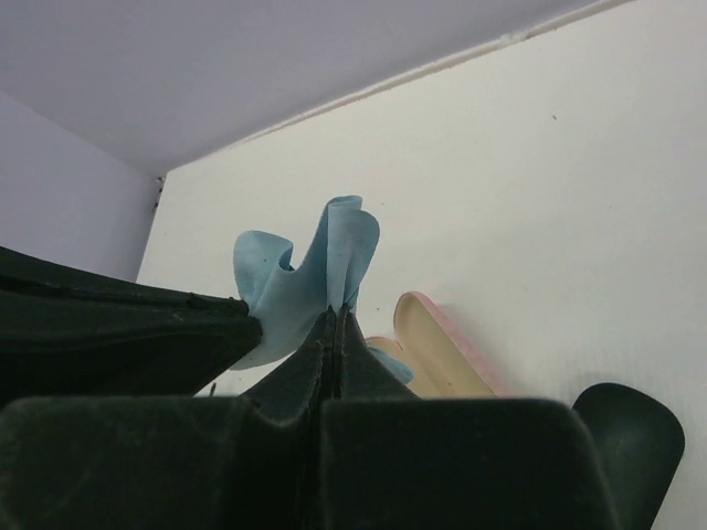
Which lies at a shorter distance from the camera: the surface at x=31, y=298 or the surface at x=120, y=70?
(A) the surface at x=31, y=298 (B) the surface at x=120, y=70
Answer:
(A) the surface at x=31, y=298
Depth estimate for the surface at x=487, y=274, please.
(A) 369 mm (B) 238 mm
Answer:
(A) 369 mm
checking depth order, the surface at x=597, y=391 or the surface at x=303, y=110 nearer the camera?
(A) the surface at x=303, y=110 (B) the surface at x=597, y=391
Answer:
(B) the surface at x=597, y=391
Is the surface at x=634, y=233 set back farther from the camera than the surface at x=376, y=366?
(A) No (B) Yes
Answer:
(B) Yes
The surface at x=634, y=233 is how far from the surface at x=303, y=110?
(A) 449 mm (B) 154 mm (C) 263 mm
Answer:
(A) 449 mm
